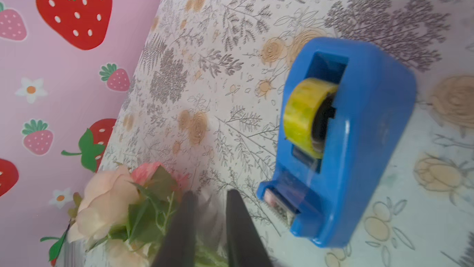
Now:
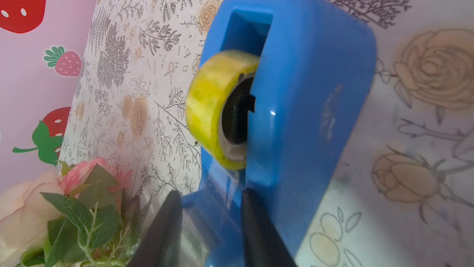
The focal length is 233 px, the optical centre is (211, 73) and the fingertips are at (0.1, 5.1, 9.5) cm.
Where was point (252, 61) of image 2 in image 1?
[333, 85]
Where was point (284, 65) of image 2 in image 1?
[357, 90]
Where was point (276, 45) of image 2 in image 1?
[352, 78]
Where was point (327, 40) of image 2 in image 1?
[387, 78]
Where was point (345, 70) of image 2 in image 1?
[395, 97]
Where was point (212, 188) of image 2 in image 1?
[291, 175]
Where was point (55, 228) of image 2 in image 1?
[134, 211]
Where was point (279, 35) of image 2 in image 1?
[355, 72]
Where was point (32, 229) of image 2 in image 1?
[117, 209]
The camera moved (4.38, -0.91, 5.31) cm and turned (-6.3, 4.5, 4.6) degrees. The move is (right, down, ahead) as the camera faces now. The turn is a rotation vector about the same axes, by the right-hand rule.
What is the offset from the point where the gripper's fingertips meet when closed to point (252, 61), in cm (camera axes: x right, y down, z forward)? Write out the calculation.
Match in image 1: (333, 85)
Lens distortion: small
With the camera's turn undone = (333, 85) rotated by (6.3, -4.5, -4.6) degrees = (310, 51)
Parallax in x = 310 − 252 = 58 px
Pixels from centre = 310 − 211 = 99 px
Depth = (focal length × move right − pixels from centre × move ahead) / parallax = (233 × 4.38 − 99 × 5.31) / 58 = (1020.54 − 525.69) / 58 = 494.85 / 58 = 8.5 cm
Right of the camera = (x − centre x) × depth / focal length = (252 − 211) × 8.5 / 233 = 1.5 cm
Down from the camera = (y − centre y) × depth / focal length = (61 − 73) × 8.5 / 233 = -0.4 cm
Offset = (right, down, depth) − fingertips = (1.5, -0.4, 8.5) − (0.1, 5.1, 9.5) = (1.4, -5.5, -1.0) cm
If I closed now, would that point be between the fingertips? no
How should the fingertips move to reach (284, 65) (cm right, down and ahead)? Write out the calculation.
Match in image 1: (357, 90)
Lens distortion: small
With the camera's turn undone = (357, 90) rotated by (6.3, -4.5, -4.6) degrees = (333, 54)
Parallax in x = 333 − 284 = 49 px
Pixels from centre = 333 − 211 = 122 px
Depth = (focal length × move right − pixels from centre × move ahead) / parallax = (233 × 4.38 − 122 × 5.31) / 49 = (1020.54 − 647.82) / 49 = 372.72 / 49 = 7.6 cm
Right of the camera = (x − centre x) × depth / focal length = (284 − 211) × 7.6 / 233 = 2.4 cm
Down from the camera = (y − centre y) × depth / focal length = (65 − 73) × 7.6 / 233 = -0.3 cm
Offset = (right, down, depth) − fingertips = (2.4, -0.3, 7.6) − (0.1, 5.1, 9.5) = (2.3, -5.4, -1.9) cm
If I closed now, would that point be between the fingertips? no
